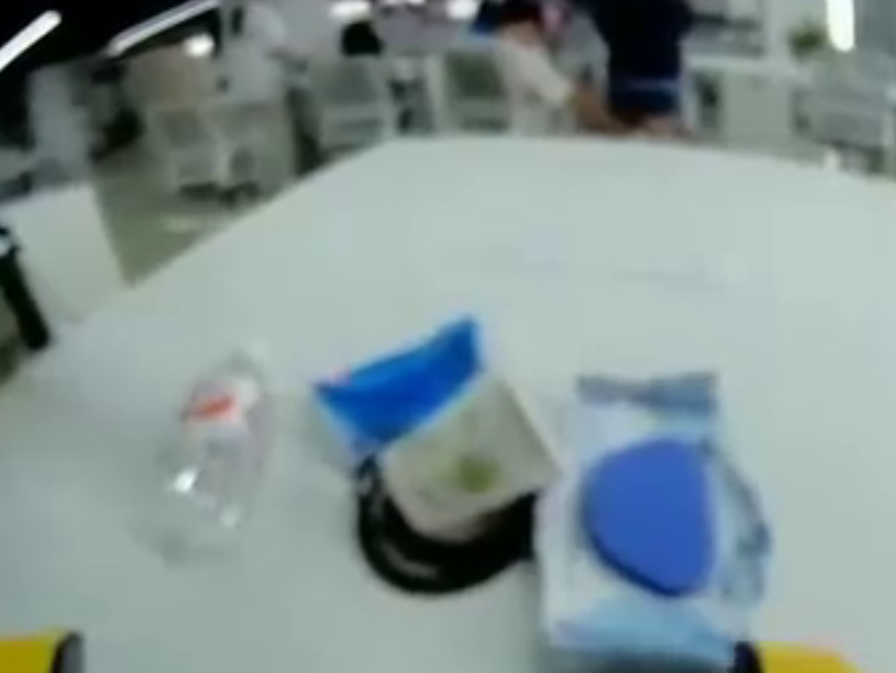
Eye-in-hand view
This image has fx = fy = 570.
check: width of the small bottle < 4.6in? yes
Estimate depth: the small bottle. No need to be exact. 13in
